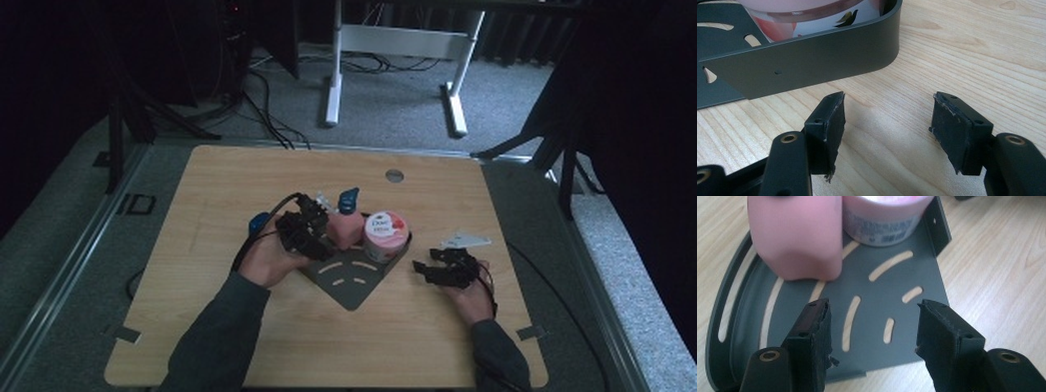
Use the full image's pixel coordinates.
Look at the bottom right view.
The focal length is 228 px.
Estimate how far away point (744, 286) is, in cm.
22.7
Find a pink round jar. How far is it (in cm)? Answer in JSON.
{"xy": [888, 211], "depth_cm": 18.1}
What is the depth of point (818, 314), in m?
0.094
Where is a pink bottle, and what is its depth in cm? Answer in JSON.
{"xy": [795, 232], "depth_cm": 14.6}
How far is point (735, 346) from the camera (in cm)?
21.8
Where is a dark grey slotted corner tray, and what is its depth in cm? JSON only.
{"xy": [884, 289], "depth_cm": 23.4}
